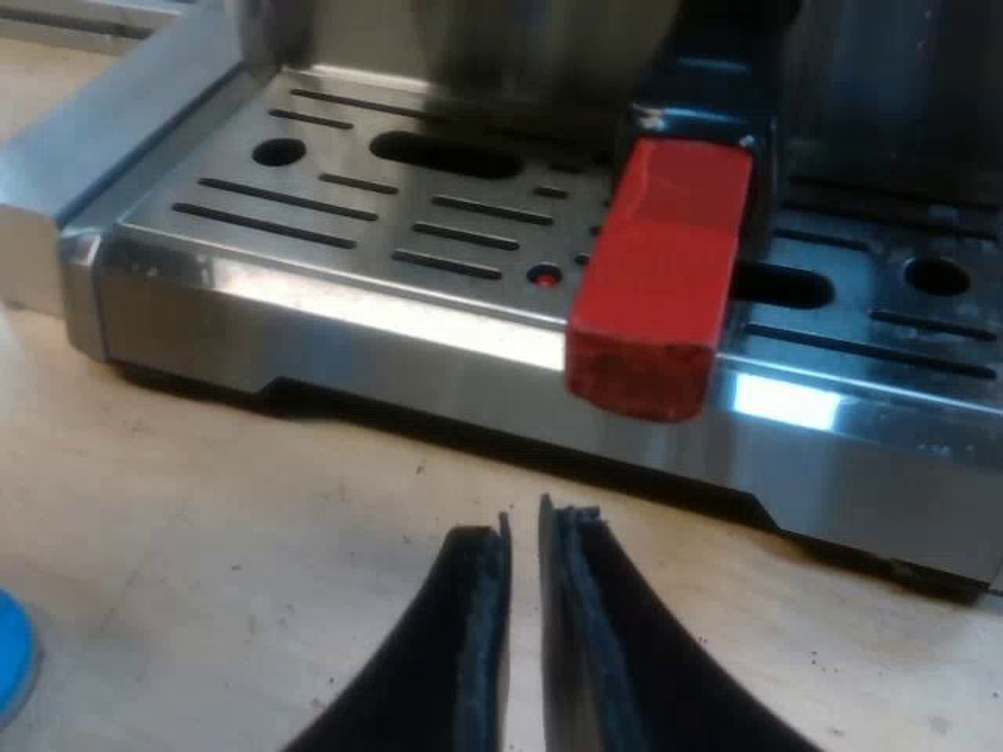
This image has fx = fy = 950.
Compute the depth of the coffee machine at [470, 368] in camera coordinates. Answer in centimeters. 27.8
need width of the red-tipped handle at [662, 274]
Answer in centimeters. 2.2
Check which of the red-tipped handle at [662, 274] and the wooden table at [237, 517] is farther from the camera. wooden table
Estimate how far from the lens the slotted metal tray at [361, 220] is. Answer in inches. 12.3
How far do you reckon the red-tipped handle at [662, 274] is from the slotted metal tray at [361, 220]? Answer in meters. 0.192
